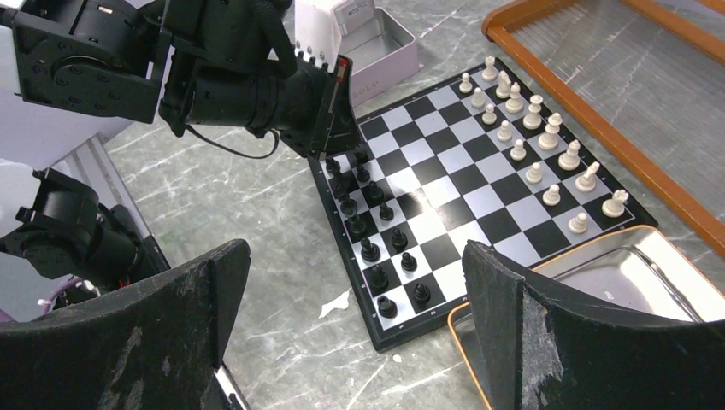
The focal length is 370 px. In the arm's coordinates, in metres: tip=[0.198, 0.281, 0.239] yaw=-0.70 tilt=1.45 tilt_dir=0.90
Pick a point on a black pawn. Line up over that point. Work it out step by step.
Black pawn: pixel (386, 305)
Going straight down, the gripper lands at: (419, 357)
Error right in the image ≈ -0.024 m
Error up in the image ≈ 0.040 m
Image right, in the arm's axes = (cos(yaw), sin(yaw)) = (cos(-0.70), sin(-0.70)) = (0.765, -0.644)
Image up, in the arm's axes = (-sin(yaw), cos(yaw)) = (0.644, 0.765)
Move = error right * image right + error up * image up = -0.024 * (0.765, -0.644) + 0.040 * (0.644, 0.765) = (0.007, 0.046) m
Goal = tip + move = (0.198, 0.281) + (0.007, 0.046) = (0.205, 0.327) m
Distance to move = sqrt(0.007^2 + 0.046^2) = 0.047 m
Already lined up (within 0.02 m)? 0.047 >= 0.02, so no
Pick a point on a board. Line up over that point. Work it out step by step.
Board: pixel (462, 196)
Going straight down, the gripper lands at: (419, 357)
Error right in the image ≈ 0.058 m
Error up in the image ≈ 0.155 m
Image right, in the arm's axes = (cos(yaw), sin(yaw)) = (cos(-0.70), sin(-0.70)) = (0.765, -0.644)
Image up, in the arm's axes = (-sin(yaw), cos(yaw)) = (0.644, 0.765)
Move = error right * image right + error up * image up = 0.058 * (0.765, -0.644) + 0.155 * (0.644, 0.765) = (0.144, 0.081) m
Goal = tip + move = (0.198, 0.281) + (0.144, 0.081) = (0.342, 0.362) m
Distance to move = sqrt(0.144^2 + 0.081^2) = 0.165 m
Already lined up (within 0.02 m)? 0.165 >= 0.02, so no
